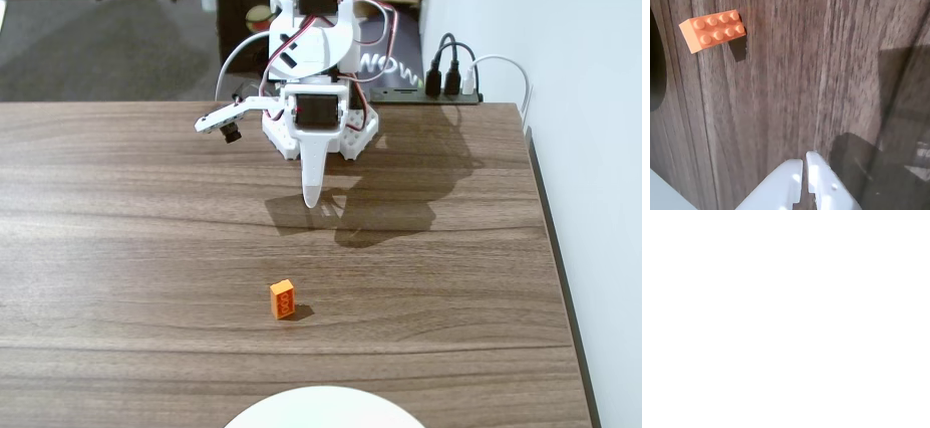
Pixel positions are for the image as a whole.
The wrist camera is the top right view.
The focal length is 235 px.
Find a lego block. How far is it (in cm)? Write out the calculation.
Pixel: (712, 30)
Edge pixels: (708, 15), (718, 44)
Span in pixels = sqrt((718 - 708)^2 + (44 - 15)^2) = 31 px
True span ≈ 1.6 cm
Depth = focal length * true span / span in pixels = 235 * 1.6 / 31 = 12.1 cm
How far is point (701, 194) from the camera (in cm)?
27.4
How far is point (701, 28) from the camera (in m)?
0.119
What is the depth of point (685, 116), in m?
0.234
